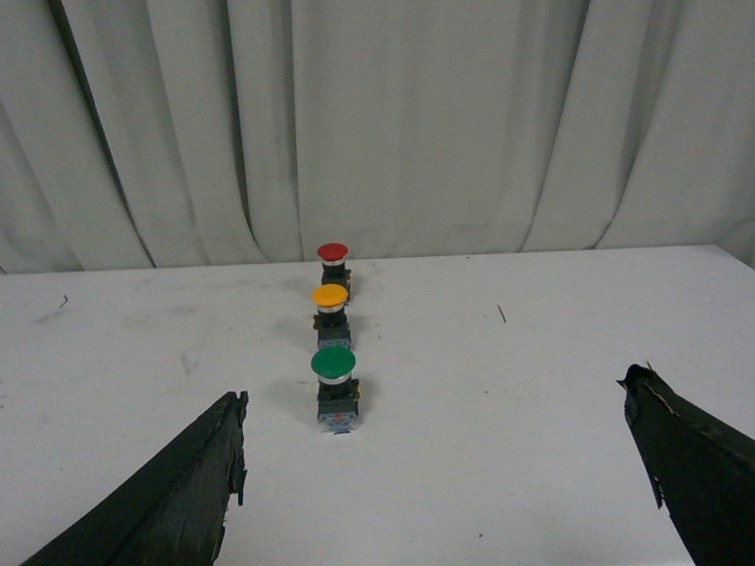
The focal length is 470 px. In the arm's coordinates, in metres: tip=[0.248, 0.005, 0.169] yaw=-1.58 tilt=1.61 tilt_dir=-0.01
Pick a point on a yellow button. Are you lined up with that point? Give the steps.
Yellow button: pixel (328, 295)
Where the gripper would land if lowered vertically: below the image
Gap right in the image ~ -0.066 m
Gap up in the image ~ 0.353 m
Image right, in the arm's axes = (cos(yaw), sin(yaw)) = (cos(-1.58), sin(-1.58)) = (-0.009, -1.000)
Image up, in the arm's axes = (-sin(yaw), cos(yaw)) = (1.000, -0.009)
Move = gap right * image right + gap up * image up = -0.066 * (-0.009, -1.000) + 0.353 * (1.000, -0.009) = (0.354, 0.063) m
Goal = tip + move = (0.248, 0.005) + (0.354, 0.063) = (0.602, 0.068) m
Distance to move = sqrt(0.354**2 + 0.063**2) = 0.360 m
Lined up (within 0.02 m)? 0.360 >= 0.02, so no
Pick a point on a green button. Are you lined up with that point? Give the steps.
Green button: pixel (334, 362)
Where the gripper would land if lowered vertically: below the image
Gap right in the image ~ -0.051 m
Gap up in the image ~ 0.248 m
Image right, in the arm's axes = (cos(yaw), sin(yaw)) = (cos(-1.58), sin(-1.58)) = (-0.009, -1.000)
Image up, in the arm's axes = (-sin(yaw), cos(yaw)) = (1.000, -0.009)
Move = gap right * image right + gap up * image up = -0.051 * (-0.009, -1.000) + 0.248 * (1.000, -0.009) = (0.248, 0.049) m
Goal = tip + move = (0.248, 0.005) + (0.248, 0.049) = (0.496, 0.054) m
Distance to move = sqrt(0.248**2 + 0.049**2) = 0.253 m
Lined up (within 0.02 m)? 0.253 >= 0.02, so no
